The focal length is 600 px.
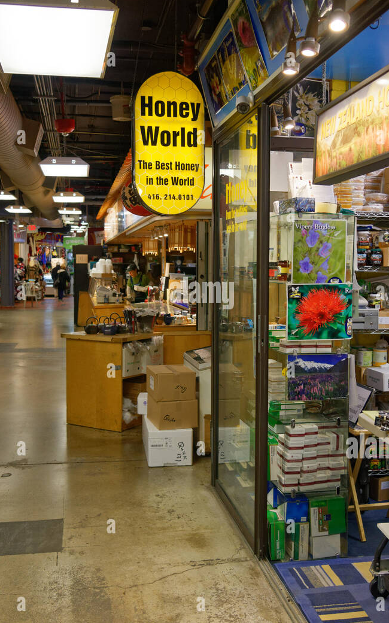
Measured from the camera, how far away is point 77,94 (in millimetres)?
9926

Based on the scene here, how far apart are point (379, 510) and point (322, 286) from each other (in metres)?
1.93

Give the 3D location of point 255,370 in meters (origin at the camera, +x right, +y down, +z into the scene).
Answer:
(0.37, 0.36, 3.66)

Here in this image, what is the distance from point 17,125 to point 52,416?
11.9 ft

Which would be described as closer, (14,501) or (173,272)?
(14,501)

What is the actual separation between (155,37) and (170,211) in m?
3.67

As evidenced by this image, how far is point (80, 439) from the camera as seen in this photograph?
239 inches

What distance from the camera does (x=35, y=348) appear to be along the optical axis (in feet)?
41.1

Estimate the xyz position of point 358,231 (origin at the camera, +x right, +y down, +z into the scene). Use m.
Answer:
(1.19, -0.58, 4.38)

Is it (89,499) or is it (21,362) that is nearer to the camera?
(89,499)

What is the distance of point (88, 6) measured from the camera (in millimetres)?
2797

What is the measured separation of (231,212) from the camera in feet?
14.4

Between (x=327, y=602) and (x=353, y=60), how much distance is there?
385 centimetres

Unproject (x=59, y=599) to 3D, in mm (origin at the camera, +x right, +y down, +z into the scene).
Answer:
(-709, 1516, 3150)

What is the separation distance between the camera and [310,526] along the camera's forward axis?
3.67 meters

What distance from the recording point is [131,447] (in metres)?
5.81

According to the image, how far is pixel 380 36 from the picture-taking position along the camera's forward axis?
4307 millimetres

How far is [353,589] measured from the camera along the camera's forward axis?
3.28m

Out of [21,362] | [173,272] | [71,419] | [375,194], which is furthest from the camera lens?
[173,272]

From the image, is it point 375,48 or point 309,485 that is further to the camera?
point 375,48

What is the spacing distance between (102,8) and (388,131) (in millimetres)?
1427

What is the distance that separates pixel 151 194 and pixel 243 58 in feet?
4.88

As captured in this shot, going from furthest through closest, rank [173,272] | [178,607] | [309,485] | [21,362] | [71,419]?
[173,272] → [21,362] → [71,419] → [309,485] → [178,607]
